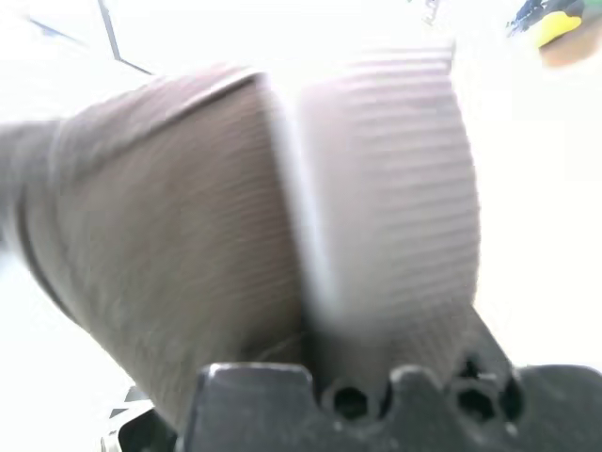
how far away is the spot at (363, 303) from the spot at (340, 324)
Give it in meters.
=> about 0.006 meters
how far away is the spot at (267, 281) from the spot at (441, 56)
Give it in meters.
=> about 0.048 meters
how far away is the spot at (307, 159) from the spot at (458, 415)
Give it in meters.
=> about 0.041 meters
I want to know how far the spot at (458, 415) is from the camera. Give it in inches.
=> about 1.8 inches
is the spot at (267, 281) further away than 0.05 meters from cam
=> yes
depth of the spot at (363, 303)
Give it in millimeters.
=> about 62 millimeters
